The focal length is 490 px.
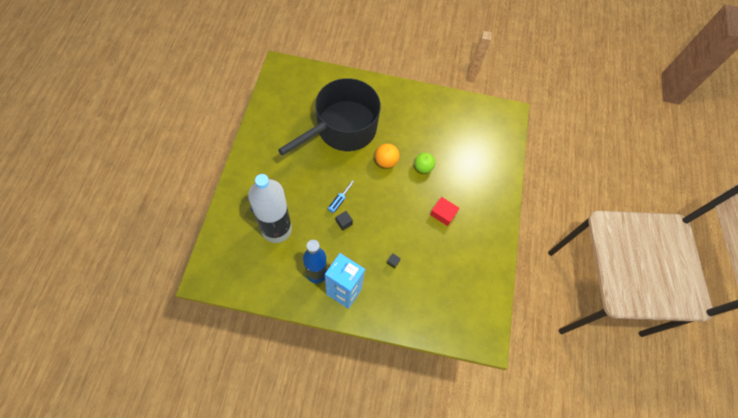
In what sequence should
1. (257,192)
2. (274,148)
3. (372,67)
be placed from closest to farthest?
(257,192), (274,148), (372,67)

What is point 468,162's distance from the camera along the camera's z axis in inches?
61.72

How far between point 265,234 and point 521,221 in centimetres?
153.3

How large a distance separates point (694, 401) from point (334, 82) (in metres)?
2.09

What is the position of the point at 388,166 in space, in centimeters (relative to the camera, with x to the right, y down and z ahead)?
(6.0, -13.0, 150.7)

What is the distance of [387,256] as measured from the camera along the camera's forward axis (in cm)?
142.2

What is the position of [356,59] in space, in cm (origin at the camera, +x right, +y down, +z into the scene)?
(-7.3, -86.6, 284.0)

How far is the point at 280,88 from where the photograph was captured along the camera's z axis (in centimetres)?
164.2

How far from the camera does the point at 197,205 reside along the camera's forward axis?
7.911ft

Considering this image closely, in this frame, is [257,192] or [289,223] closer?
[257,192]

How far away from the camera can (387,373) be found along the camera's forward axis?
2.14 m

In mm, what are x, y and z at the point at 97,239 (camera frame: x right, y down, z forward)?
(-1283, 146, 2309)

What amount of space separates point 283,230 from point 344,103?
51.6cm

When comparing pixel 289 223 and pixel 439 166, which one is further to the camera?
pixel 439 166

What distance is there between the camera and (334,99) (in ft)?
5.27

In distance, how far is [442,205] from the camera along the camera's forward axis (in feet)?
4.79

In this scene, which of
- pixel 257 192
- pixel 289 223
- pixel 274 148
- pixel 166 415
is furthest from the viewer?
pixel 166 415

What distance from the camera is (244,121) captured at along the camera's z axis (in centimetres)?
158.1

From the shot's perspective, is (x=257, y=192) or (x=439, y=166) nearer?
(x=257, y=192)

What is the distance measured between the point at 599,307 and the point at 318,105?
1.68m

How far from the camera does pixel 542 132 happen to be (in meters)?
2.71

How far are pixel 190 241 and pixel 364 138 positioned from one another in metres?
1.23

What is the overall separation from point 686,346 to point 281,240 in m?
2.00
